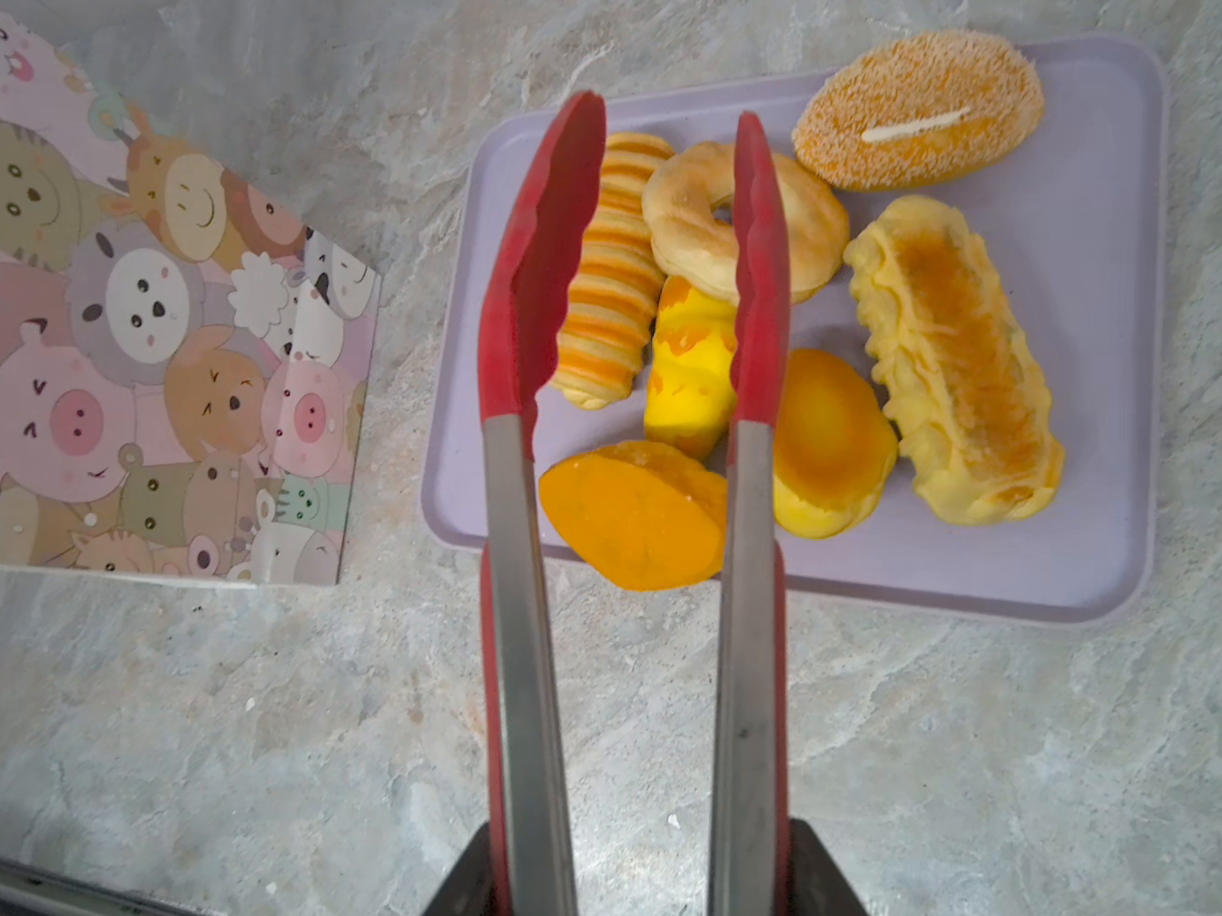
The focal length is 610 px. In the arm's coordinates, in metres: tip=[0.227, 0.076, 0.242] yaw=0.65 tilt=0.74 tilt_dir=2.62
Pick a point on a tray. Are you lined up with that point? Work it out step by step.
Tray: at (1111, 316)
Spot straight below the gripper: (633, 859)
Offset right in the image ~ 0.158 m
Offset up in the image ~ 0.169 m
Image right, in the arm's axes = (cos(yaw), sin(yaw)) = (cos(0.65), sin(0.65)) = (0.796, 0.605)
Image up, in the arm's axes = (-sin(yaw), cos(yaw)) = (-0.605, 0.796)
Move = offset right * image right + offset up * image up = 0.158 * (0.796, 0.605) + 0.169 * (-0.605, 0.796) = (0.024, 0.230) m
Target = tip + move = (0.227, 0.076) + (0.024, 0.230) = (0.251, 0.306) m
Length of the move = sqrt(0.024**2 + 0.230**2) = 0.231 m
Lined up (within 0.02 m)? 0.231 >= 0.02, so no
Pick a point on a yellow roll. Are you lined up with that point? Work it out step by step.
Yellow roll: at (687, 363)
Spot straight below the gripper: (633, 859)
Offset right in the image ~ -0.037 m (as if seen from straight overhead; perspective puts the point's pixel right of the landing spot)
Offset up in the image ~ 0.161 m
Image right, in the arm's axes = (cos(yaw), sin(yaw)) = (cos(0.65), sin(0.65)) = (0.796, 0.605)
Image up, in the arm's axes = (-sin(yaw), cos(yaw)) = (-0.605, 0.796)
Move = offset right * image right + offset up * image up = -0.037 * (0.796, 0.605) + 0.161 * (-0.605, 0.796) = (-0.127, 0.106) m
Target = tip + move = (0.227, 0.076) + (-0.127, 0.106) = (0.100, 0.182) m
Length of the move = sqrt((-0.127)**2 + 0.106**2) = 0.165 m
Lined up (within 0.02 m)? 0.165 >= 0.02, so no
